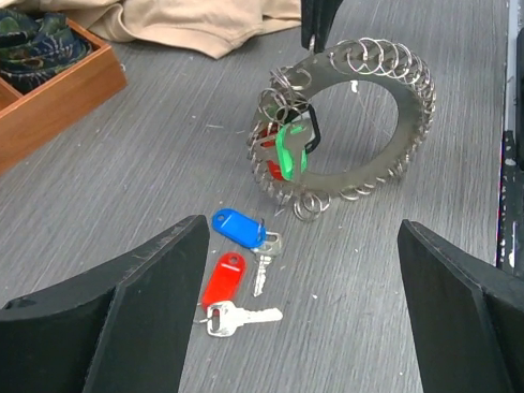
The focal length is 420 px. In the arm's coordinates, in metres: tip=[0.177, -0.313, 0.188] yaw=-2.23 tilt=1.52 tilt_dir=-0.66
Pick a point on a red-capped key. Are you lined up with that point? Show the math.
Red-capped key: at (229, 267)
Spot straight below the gripper: (310, 352)
Offset right in the picture ≈ -0.062 m
Offset up in the picture ≈ 0.060 m
Picture right, in the arm's axes = (cos(yaw), sin(yaw)) = (cos(-2.23), sin(-2.23)) = (-0.612, -0.790)
Picture up, in the arm's axes = (-sin(yaw), cos(yaw)) = (0.790, -0.612)
Move = offset right × picture right + offset up × picture up = -0.062 × (-0.612, -0.790) + 0.060 × (0.790, -0.612) = (0.085, 0.012) m
Target = tip + move = (0.177, -0.313) + (0.085, 0.012) = (0.262, -0.301) m
Distance to move = √(0.085² + 0.012²) = 0.086 m
Lined up (within 0.02 m)? 0.086 ≥ 0.02, so no
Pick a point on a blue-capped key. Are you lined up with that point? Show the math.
Blue-capped key: at (246, 232)
Spot straight below the gripper: (310, 352)
Offset right in the picture ≈ -0.051 m
Offset up in the picture ≈ 0.090 m
Picture right, in the arm's axes = (cos(yaw), sin(yaw)) = (cos(-2.23), sin(-2.23)) = (-0.612, -0.790)
Picture up, in the arm's axes = (-sin(yaw), cos(yaw)) = (0.790, -0.612)
Move = offset right × picture right + offset up × picture up = -0.051 × (-0.612, -0.790) + 0.090 × (0.790, -0.612) = (0.102, -0.015) m
Target = tip + move = (0.177, -0.313) + (0.102, -0.015) = (0.279, -0.328) m
Distance to move = √(0.102² + (-0.015)²) = 0.103 m
Lined up (within 0.02 m)? 0.103 ≥ 0.02, so no
